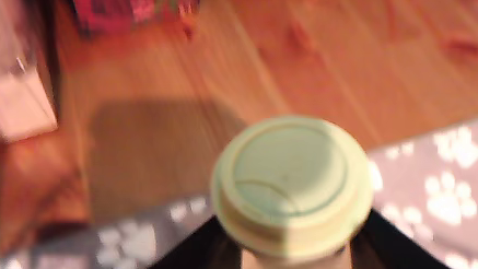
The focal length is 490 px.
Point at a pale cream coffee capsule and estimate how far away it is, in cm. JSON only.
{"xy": [291, 184], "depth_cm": 10.4}
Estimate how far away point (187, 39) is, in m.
0.387
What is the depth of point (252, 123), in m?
0.336
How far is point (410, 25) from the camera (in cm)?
41.9
